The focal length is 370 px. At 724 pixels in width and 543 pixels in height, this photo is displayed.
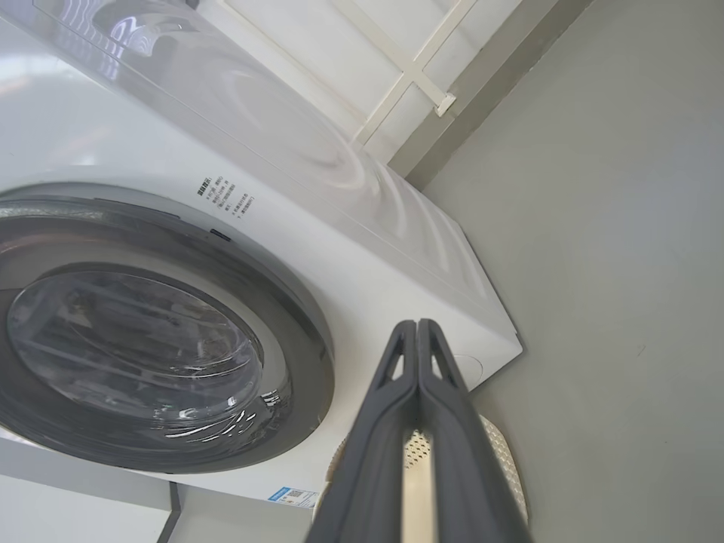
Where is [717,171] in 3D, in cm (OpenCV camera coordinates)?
(43.6, -12.3, 39.6)

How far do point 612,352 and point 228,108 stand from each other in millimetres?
519

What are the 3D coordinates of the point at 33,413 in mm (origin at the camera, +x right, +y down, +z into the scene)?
(-420, 182, 506)

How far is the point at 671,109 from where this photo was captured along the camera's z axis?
492 mm

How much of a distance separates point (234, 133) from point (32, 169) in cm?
17.0

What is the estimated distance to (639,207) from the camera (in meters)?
0.467

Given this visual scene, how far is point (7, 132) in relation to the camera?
1.058ft

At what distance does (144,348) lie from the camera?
1.660 feet

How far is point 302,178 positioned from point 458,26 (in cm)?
77.5

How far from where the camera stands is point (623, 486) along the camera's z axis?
33.9cm

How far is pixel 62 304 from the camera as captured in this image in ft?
1.400

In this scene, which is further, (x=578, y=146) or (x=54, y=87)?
(x=578, y=146)

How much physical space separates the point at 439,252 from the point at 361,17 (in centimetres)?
63.7

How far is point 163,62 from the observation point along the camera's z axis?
0.387 meters

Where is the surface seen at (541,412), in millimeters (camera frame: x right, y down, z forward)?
(232, 184, 454)

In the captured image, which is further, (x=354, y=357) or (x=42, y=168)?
(x=354, y=357)

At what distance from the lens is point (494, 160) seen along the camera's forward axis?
0.827 meters

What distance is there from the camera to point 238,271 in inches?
14.30

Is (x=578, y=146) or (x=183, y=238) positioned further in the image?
(x=578, y=146)

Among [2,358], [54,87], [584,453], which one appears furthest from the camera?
[2,358]

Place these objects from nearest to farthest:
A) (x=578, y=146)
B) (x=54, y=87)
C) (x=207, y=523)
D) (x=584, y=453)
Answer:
(x=54, y=87)
(x=584, y=453)
(x=578, y=146)
(x=207, y=523)

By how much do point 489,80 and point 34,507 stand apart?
77.12 inches

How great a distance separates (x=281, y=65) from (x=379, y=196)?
0.572m
